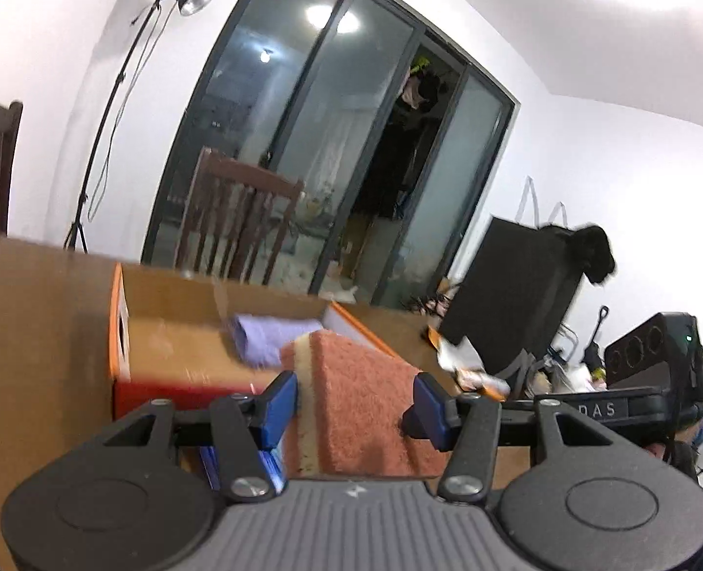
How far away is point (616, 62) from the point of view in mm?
1737

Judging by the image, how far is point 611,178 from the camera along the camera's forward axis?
227.0 cm

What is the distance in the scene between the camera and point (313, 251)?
2.45m

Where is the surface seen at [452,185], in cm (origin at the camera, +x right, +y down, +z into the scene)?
(79.2, -79.4, 274.2)

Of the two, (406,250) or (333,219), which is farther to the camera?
(406,250)

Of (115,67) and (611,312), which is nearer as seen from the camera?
(115,67)

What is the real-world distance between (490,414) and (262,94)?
2.15 metres

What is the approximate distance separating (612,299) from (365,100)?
2209mm

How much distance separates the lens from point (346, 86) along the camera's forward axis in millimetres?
2047

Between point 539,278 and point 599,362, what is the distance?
1.78 meters

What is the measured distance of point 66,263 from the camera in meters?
0.45

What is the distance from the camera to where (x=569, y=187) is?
2.57m

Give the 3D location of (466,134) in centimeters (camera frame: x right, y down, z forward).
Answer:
(90.7, -120.0, 262.2)

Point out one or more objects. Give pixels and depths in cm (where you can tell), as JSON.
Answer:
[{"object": "lilac cloth", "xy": [272, 339]}, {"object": "long red carton", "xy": [174, 336], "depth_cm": 41.0}]

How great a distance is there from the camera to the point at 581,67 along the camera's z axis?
6.879 ft

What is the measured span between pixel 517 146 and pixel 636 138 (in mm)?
1100

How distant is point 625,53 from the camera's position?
1579 millimetres

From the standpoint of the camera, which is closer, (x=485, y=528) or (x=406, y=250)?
(x=485, y=528)
